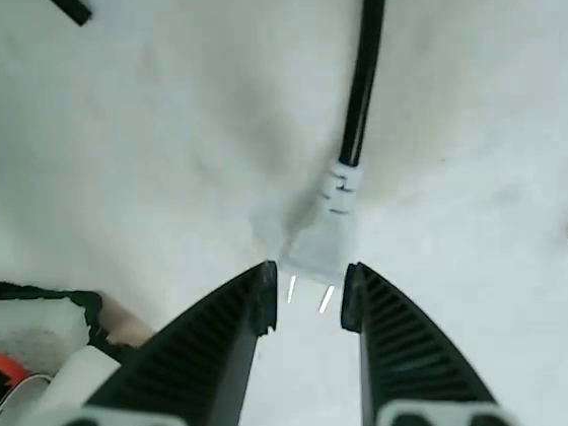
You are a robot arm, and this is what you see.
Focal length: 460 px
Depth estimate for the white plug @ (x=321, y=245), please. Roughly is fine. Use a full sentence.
The white plug @ (x=321, y=245) sits 144 mm from the camera.
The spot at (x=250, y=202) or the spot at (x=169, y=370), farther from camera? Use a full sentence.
Of the spot at (x=250, y=202) and the spot at (x=169, y=370), the more remote from the camera is the spot at (x=250, y=202).
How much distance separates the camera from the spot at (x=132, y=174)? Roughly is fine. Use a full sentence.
Measured from the camera, the spot at (x=132, y=174) is 152 mm away.
